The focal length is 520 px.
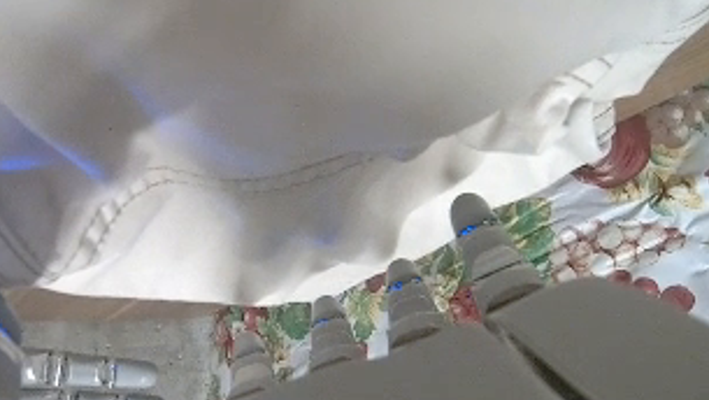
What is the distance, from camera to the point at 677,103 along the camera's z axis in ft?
1.442

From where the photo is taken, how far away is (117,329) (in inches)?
28.96

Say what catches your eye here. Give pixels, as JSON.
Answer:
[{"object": "cloth", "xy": [224, 17]}]

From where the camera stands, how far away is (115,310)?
2.173ft

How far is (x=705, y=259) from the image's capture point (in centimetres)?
41.8

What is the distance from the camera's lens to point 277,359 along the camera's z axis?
2.280 ft

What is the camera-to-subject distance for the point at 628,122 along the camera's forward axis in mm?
453

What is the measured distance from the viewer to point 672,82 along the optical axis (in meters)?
0.407
